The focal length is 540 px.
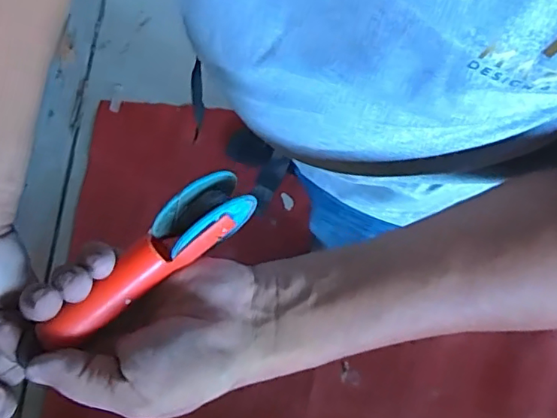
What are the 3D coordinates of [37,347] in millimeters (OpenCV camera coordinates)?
(-131, 75, 290)

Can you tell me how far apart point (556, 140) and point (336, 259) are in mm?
185

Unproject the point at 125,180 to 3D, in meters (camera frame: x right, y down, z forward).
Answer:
(-0.381, -0.070, 1.342)

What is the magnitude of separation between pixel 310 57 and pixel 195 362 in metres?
0.162

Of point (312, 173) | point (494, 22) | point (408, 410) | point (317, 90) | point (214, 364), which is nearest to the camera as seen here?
point (494, 22)

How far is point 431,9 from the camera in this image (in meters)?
0.195

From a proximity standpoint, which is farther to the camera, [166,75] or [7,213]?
[166,75]

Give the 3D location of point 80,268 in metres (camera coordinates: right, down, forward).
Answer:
(-0.104, 0.032, 0.283)

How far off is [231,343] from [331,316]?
0.181 feet

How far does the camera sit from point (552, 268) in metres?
0.285

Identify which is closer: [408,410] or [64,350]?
[64,350]

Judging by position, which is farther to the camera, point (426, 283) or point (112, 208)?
point (112, 208)

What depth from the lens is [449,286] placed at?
0.294 metres

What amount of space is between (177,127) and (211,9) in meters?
1.094

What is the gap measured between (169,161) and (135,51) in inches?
11.56

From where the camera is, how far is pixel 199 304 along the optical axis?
0.930 feet

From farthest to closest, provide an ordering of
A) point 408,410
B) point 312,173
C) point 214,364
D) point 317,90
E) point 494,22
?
1. point 408,410
2. point 312,173
3. point 317,90
4. point 214,364
5. point 494,22

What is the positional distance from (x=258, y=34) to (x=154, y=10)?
120.4 cm

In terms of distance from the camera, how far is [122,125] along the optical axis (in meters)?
1.360

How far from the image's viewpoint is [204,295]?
0.285 meters

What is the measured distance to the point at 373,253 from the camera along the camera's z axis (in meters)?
0.307

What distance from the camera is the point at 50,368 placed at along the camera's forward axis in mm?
272

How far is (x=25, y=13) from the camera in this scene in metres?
0.308
